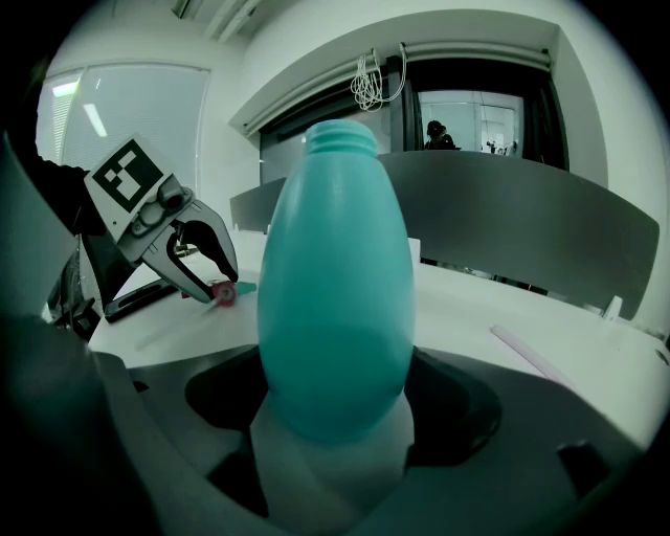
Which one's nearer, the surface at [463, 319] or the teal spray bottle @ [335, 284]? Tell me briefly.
Closer: the teal spray bottle @ [335, 284]
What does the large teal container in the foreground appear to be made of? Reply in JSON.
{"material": "plastic"}
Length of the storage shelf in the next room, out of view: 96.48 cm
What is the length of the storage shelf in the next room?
96.48 cm
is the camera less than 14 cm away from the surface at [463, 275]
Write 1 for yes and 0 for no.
0
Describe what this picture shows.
A fisheye view shows a gripper holding an open teal bottle over a white table, with another gripper bearing a black-and-white marker on the left and a grey partition and window behind.
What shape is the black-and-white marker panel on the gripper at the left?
The marker panel is square.
